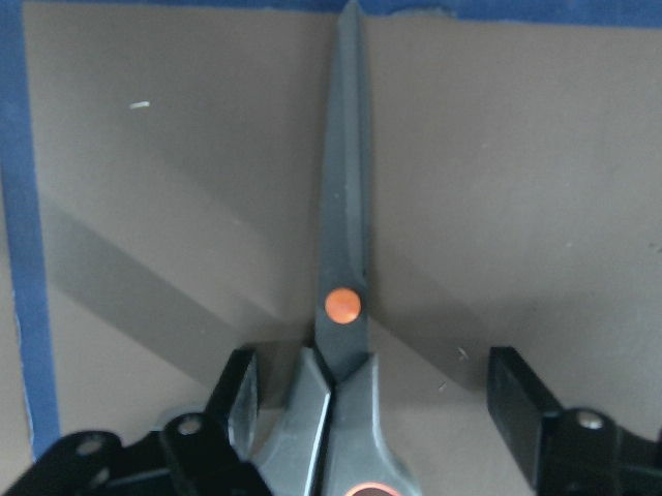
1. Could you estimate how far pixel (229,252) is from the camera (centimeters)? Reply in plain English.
Looking through the camera, pixel (229,252) is about 14.0 cm away.
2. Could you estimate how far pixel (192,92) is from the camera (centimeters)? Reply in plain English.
By my estimate, pixel (192,92) is 13.1 cm from the camera.
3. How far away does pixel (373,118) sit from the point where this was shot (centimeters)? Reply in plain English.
The distance between the lens and pixel (373,118) is 13.3 cm.
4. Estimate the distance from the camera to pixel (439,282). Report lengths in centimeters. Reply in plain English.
From the viewpoint of this photo, pixel (439,282) is 14.3 cm away.
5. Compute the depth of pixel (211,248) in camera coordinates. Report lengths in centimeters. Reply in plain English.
The distance from the camera to pixel (211,248) is 13.9 cm.
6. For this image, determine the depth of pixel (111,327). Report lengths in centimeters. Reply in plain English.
From the lens, pixel (111,327) is about 14.3 cm away.
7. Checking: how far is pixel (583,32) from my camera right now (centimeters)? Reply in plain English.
The camera is separated from pixel (583,32) by 13.0 cm.
